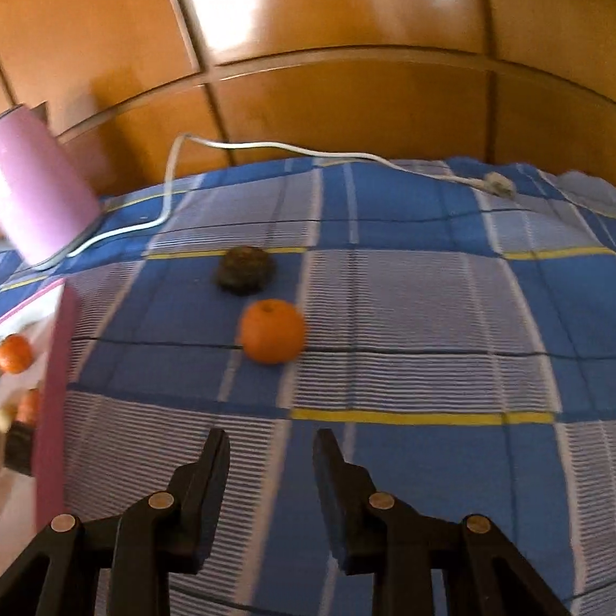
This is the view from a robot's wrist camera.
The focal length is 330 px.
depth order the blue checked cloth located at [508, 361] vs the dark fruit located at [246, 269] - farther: dark fruit
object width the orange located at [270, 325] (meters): 0.039
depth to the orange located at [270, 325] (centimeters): 19.0
